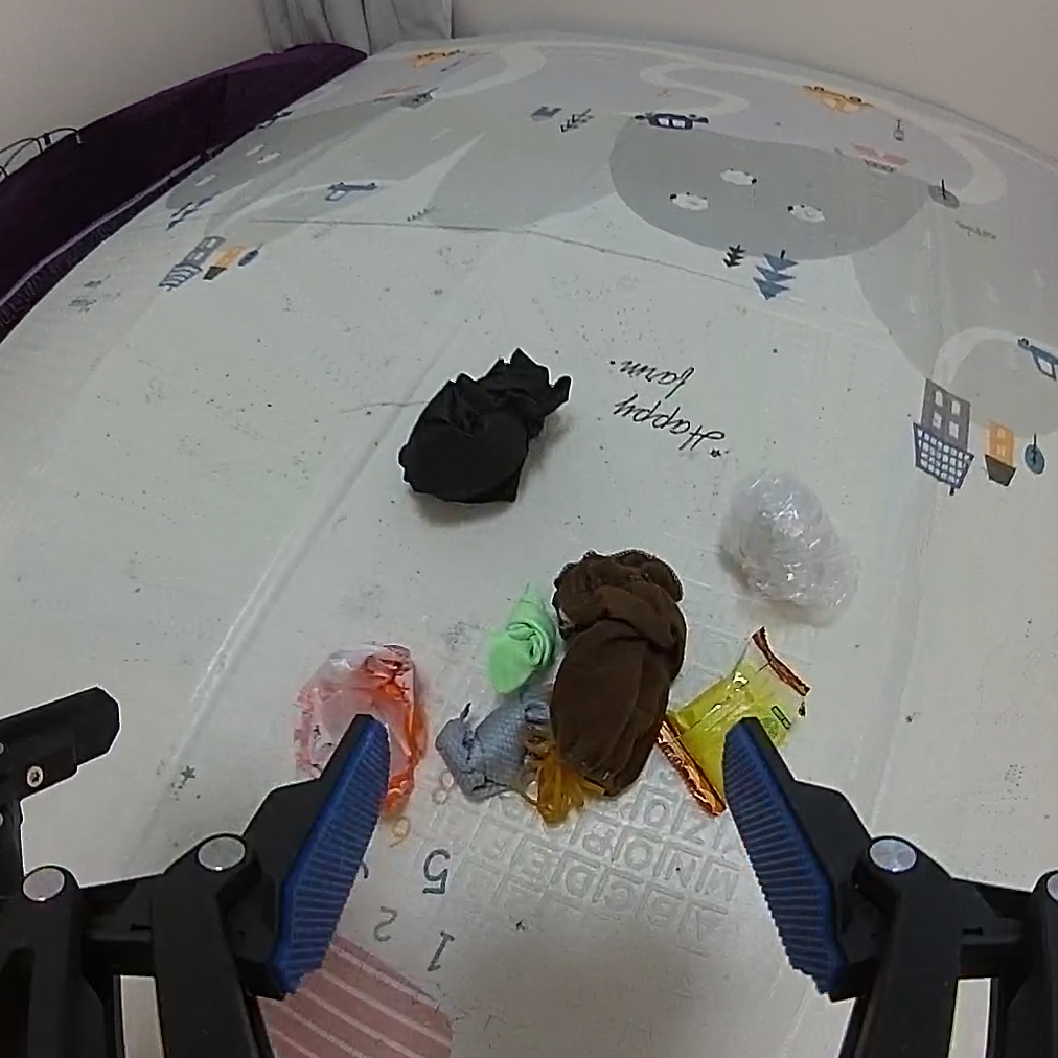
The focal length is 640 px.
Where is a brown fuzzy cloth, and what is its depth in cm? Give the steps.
Position in the image: (617, 604)
Endpoints: (614, 794), (622, 552)
Span in the image = √((622 − 614)² + (794 − 552)²) = 242 px
True span ≈ 12.7 cm
Depth = focal length × true span / span in the image = 640 × 12.7 / 242 = 33.6 cm
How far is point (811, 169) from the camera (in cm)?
64.4
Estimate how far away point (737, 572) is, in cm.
38.7
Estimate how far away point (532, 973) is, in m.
0.287
